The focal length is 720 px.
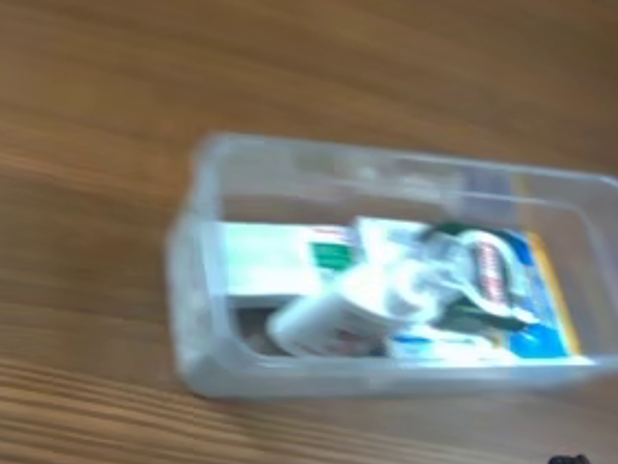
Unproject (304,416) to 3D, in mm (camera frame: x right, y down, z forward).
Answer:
(-4, 113, 441)

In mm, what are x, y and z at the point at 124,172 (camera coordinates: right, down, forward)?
(-122, -39, 461)

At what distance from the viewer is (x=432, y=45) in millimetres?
664

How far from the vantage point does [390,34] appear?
2.119ft

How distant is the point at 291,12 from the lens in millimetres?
604

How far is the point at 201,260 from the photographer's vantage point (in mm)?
373

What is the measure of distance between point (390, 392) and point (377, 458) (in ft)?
0.15

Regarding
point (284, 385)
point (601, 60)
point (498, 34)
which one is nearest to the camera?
point (284, 385)

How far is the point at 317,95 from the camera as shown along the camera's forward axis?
1.877 feet

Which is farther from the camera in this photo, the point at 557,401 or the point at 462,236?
the point at 557,401

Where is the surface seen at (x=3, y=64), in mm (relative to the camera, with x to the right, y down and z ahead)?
(-205, -113, 456)

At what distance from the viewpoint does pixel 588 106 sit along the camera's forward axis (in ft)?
2.37

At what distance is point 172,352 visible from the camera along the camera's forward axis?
419 mm

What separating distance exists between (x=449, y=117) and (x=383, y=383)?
0.26 metres

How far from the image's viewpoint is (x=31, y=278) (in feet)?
1.31

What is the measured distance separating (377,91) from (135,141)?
222 millimetres

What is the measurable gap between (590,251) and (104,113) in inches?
13.88

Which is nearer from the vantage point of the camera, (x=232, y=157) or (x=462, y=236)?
(x=232, y=157)

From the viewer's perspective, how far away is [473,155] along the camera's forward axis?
2.038 feet

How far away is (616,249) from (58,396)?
0.38 metres

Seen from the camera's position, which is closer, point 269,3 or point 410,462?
point 410,462

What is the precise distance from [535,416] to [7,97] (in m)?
0.42

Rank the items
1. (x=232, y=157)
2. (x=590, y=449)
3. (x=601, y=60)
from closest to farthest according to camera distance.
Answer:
(x=232, y=157), (x=590, y=449), (x=601, y=60)
